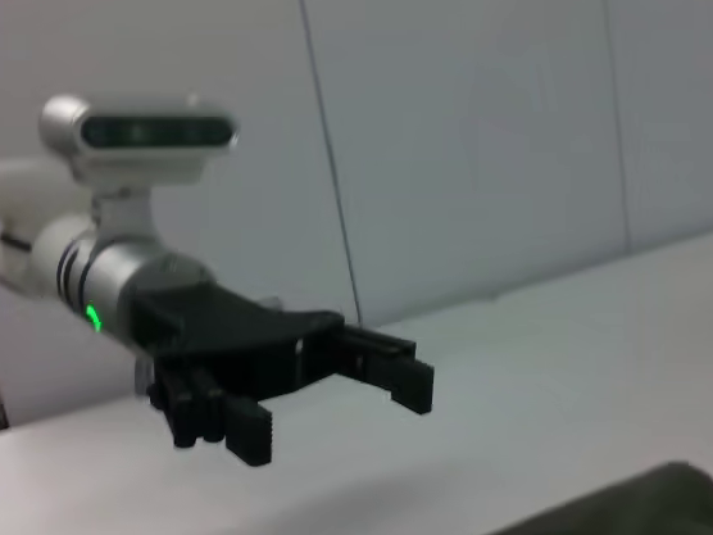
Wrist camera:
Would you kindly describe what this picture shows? A robot arm with a black gripper and a silver camera mounted on it reaches over a white surface, with part of a dark object in the lower right corner.
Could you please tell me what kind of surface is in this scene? It is a plain white, flat surface in front of pale grey panels.
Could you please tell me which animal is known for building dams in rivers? The beaver.
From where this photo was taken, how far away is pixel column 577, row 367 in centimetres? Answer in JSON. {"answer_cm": 70.5}
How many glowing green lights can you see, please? Just one.
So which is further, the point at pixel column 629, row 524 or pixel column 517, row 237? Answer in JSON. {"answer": "pixel column 517, row 237"}
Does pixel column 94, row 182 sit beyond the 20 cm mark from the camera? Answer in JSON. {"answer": true}
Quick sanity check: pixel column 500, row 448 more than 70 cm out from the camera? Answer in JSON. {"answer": false}
